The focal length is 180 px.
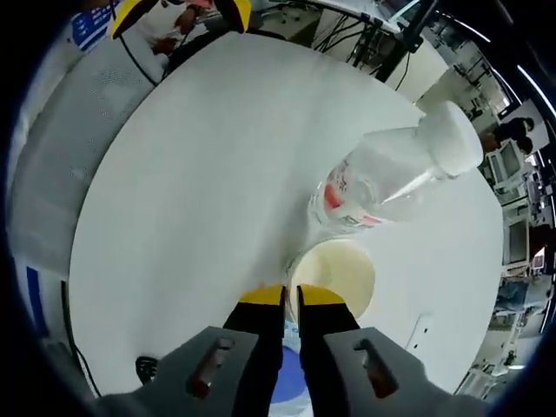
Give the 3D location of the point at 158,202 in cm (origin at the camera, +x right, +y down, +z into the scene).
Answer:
(-15.3, 0.1, 17.7)

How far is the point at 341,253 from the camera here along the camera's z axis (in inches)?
4.74

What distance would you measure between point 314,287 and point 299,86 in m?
0.290

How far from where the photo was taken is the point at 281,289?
0.101 meters

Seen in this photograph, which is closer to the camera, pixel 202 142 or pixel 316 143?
pixel 202 142

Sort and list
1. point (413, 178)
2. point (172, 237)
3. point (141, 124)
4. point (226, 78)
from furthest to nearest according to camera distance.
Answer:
point (226, 78) → point (141, 124) → point (172, 237) → point (413, 178)

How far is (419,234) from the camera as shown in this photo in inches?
9.02

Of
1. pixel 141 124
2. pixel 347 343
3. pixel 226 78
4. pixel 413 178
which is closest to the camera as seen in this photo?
pixel 347 343

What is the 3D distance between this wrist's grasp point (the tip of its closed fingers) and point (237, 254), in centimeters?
8.3

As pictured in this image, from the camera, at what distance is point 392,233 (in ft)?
0.721

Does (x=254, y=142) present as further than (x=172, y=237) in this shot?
Yes

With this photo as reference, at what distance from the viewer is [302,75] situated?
270mm

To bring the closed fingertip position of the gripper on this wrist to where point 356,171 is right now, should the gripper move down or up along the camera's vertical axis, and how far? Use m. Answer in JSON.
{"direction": "up", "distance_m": 0.073}

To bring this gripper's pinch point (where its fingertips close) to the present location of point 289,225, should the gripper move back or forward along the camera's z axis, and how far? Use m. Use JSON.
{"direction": "forward", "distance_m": 0.072}

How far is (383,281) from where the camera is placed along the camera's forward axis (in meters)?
0.200

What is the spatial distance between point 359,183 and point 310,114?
0.190 m

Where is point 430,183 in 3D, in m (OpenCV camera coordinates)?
(0.069, -0.009, 0.069)

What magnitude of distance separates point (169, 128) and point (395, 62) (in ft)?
1.900

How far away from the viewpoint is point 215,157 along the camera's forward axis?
20.4 centimetres

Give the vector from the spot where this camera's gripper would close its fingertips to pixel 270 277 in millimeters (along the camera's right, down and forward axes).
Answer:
(-30, 24, 53)

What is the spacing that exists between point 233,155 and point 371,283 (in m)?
0.196

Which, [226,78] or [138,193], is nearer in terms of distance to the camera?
[138,193]

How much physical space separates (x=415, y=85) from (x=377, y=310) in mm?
1944

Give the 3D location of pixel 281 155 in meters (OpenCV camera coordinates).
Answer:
(-0.007, -0.057, 0.219)

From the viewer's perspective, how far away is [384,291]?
0.197 meters

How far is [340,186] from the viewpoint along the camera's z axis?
0.116 meters

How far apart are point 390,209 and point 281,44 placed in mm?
416
